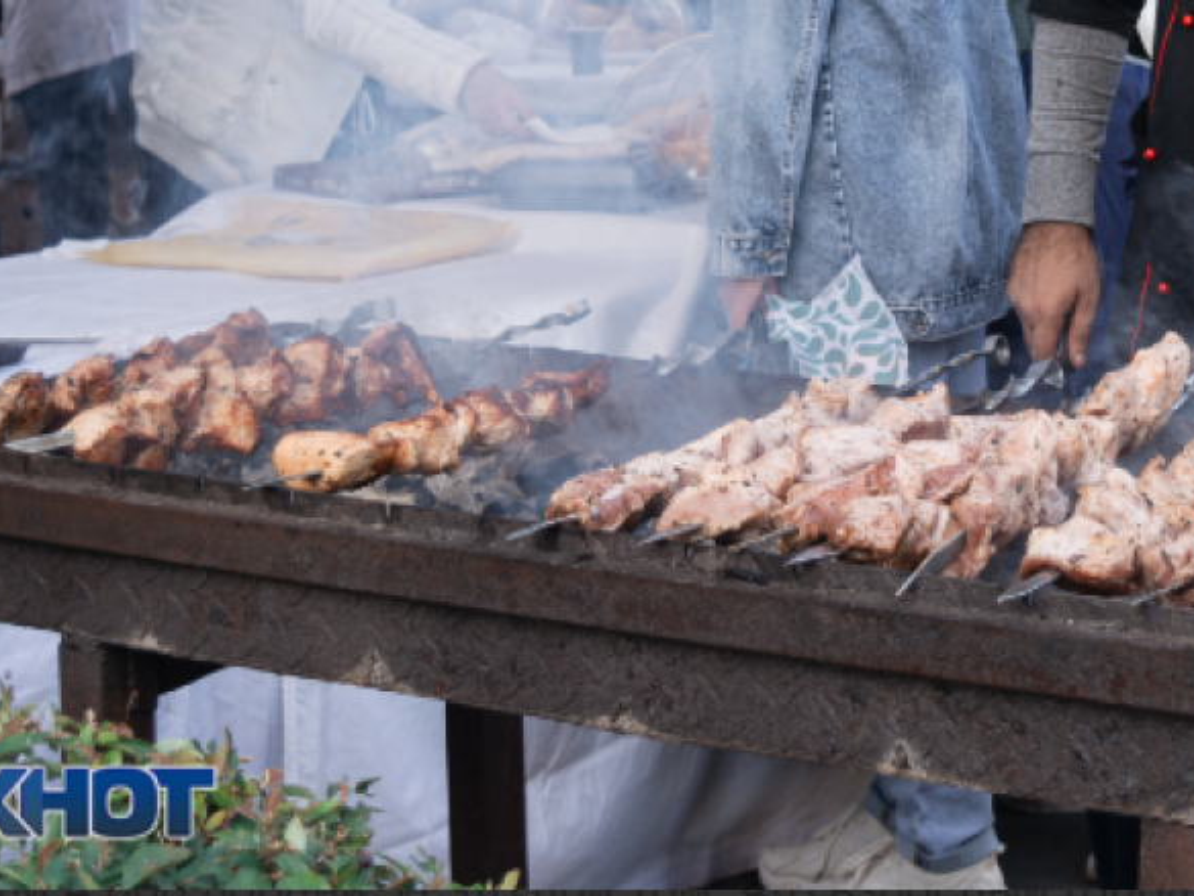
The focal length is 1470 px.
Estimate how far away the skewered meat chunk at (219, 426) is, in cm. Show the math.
Opposite edges: (180, 442), (257, 442)
Physical size ≈ 14.3 cm
Apparent size = 257 - 180 = 77 px
Distance from the camera = focal length · physical size / apparent size = 1470 · 14.3 / 77 = 273.0 cm
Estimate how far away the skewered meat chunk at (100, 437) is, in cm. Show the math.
Opposite edges: (106, 402), (106, 463)
Physical size ≈ 10.5 cm
Apparent size = 463 - 402 = 61 px
Distance from the camera = focal length · physical size / apparent size = 1470 · 10.5 / 61 = 253.0 cm
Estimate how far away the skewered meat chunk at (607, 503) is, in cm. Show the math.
Opposite edges: (554, 494), (656, 512)
Physical size ≈ 15.2 cm
Apparent size = √((656 - 554)² + (512 - 494)²) = 104 px
Distance from the camera = focal length · physical size / apparent size = 1470 · 15.2 / 104 = 214.8 cm
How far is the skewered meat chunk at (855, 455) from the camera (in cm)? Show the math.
Opposite edges: (804, 456), (901, 443)
Physical size ≈ 16.1 cm
Apparent size = √((901 - 804)² + (456 - 443)²) = 98 px
Distance from the camera = focal length · physical size / apparent size = 1470 · 16.1 / 98 = 241.5 cm
